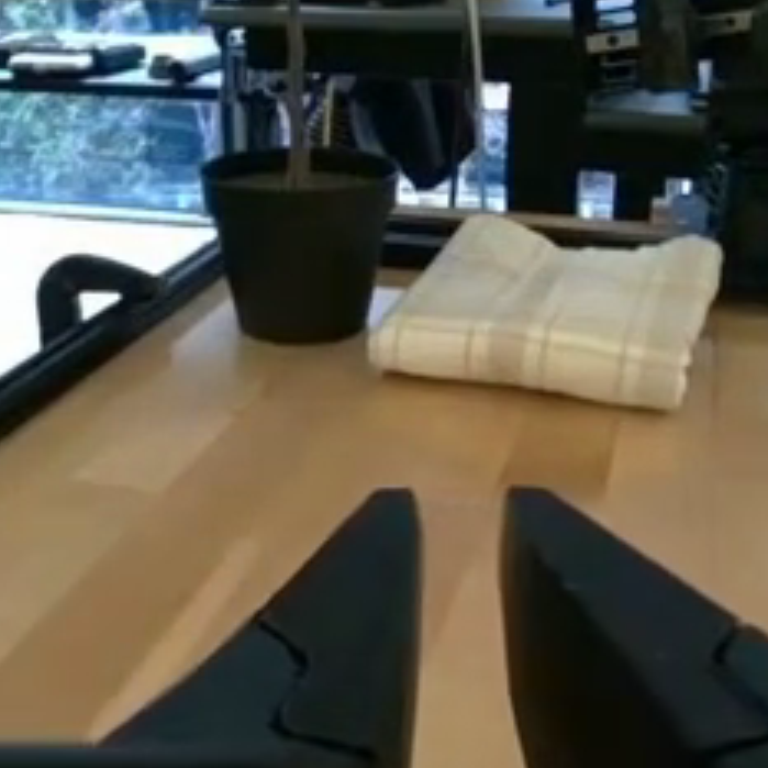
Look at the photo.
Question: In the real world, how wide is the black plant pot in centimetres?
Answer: approx. 9.3 cm

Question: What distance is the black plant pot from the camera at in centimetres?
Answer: approx. 60.8 cm

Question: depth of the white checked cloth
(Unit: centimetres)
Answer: approx. 58.0 cm

